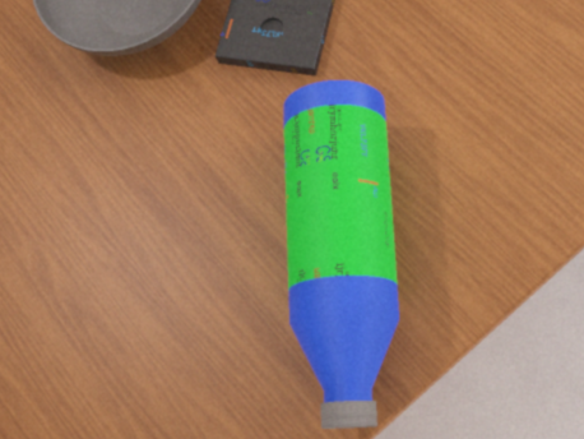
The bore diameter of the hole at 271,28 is 0.6 inches.
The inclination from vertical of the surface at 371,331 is 44 degrees.
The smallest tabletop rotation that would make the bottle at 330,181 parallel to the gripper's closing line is 89 degrees.
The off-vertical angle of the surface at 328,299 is 81 degrees.
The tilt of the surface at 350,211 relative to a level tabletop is 18 degrees.
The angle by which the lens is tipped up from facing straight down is 22 degrees.
